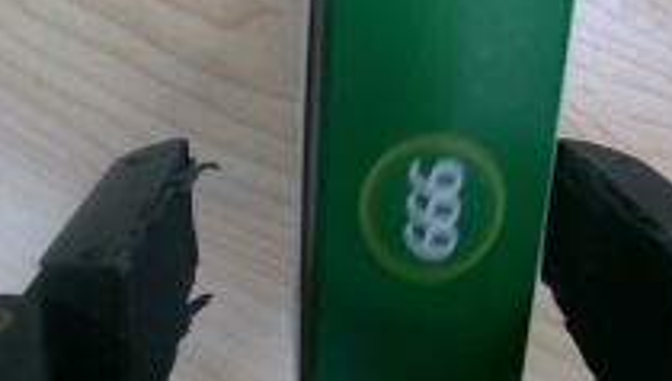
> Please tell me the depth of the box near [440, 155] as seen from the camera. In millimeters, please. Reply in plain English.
The box near [440, 155] sits about 77 mm away.
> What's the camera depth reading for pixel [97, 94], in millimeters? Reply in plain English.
Looks like 211 mm.
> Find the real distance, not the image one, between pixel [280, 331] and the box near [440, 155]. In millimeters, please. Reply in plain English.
Around 173 mm, point to point.
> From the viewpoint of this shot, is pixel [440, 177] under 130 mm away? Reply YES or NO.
YES
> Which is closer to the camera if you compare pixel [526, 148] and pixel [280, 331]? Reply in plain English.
Pixel [526, 148], it seems.
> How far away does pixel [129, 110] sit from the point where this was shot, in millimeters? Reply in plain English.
It's roughly 213 mm from the lens.
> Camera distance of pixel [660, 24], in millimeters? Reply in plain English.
Roughly 218 mm from the viewpoint.
